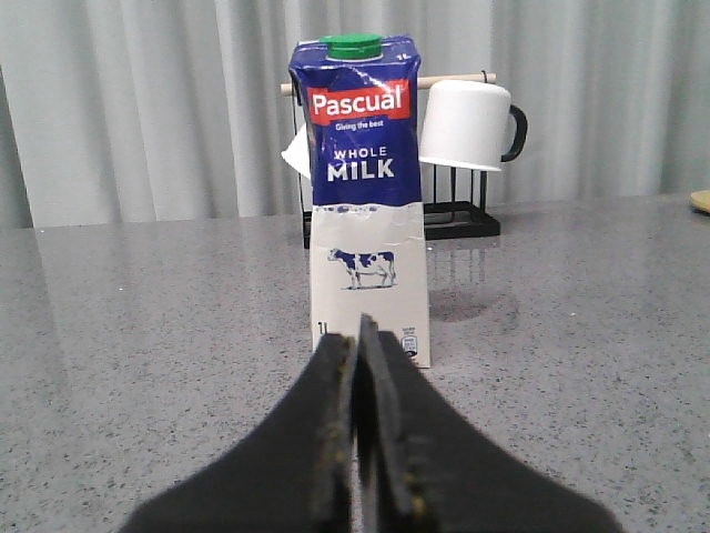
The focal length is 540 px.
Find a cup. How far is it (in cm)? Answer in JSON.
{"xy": [467, 111], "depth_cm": 56.0}
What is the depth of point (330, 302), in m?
0.328
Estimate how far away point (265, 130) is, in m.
0.770
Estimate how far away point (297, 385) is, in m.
0.087
